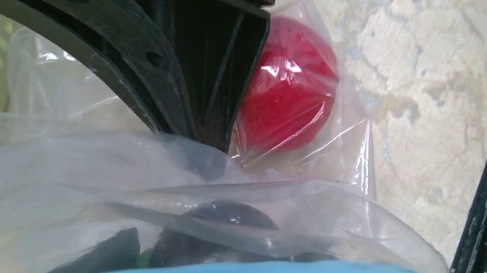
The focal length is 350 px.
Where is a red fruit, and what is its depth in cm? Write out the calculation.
Position in the image: (285, 110)
Edges: (271, 149), (313, 31)
Span in the image = sqrt((313 - 271)^2 + (149 - 31)^2) = 125 px
Actual span ≈ 7.5 cm
Distance from the camera = focal length * actual span / span in the image = 350 * 7.5 / 125 = 21.0 cm
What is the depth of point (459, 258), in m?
0.21
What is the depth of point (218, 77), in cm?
14.3
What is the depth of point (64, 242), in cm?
18.9
